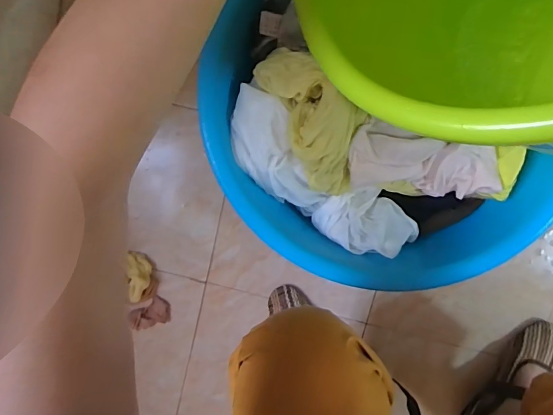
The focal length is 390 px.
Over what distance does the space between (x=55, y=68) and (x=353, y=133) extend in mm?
351

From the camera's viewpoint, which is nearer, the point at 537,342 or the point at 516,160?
the point at 516,160

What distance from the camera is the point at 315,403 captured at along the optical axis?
0.954 feet

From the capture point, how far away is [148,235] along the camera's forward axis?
700mm

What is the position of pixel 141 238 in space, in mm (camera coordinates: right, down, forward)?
(-245, 56, 701)

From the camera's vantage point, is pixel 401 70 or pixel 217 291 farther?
pixel 217 291

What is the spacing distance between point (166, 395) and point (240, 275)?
0.905 ft

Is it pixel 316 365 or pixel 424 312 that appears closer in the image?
pixel 316 365

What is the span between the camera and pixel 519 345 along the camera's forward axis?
0.66 metres

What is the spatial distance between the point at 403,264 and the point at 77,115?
461 millimetres

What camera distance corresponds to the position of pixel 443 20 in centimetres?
43.4

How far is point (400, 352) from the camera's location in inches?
27.99

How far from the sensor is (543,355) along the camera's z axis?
645mm

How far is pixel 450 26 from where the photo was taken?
0.43m

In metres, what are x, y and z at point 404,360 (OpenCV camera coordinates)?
(0.236, 0.282, 0.713)

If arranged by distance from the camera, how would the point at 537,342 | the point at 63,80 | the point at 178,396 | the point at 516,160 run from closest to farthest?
the point at 63,80 < the point at 516,160 < the point at 537,342 < the point at 178,396

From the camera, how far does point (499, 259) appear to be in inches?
19.68

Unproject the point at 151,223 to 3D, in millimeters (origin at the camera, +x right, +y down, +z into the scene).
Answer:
(-225, 29, 696)

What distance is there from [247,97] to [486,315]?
0.56 metres

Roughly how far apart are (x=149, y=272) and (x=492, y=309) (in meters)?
0.61

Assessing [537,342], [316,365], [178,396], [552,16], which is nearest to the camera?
[316,365]

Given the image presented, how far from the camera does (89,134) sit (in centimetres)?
18.9

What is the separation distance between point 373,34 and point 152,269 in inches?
20.32
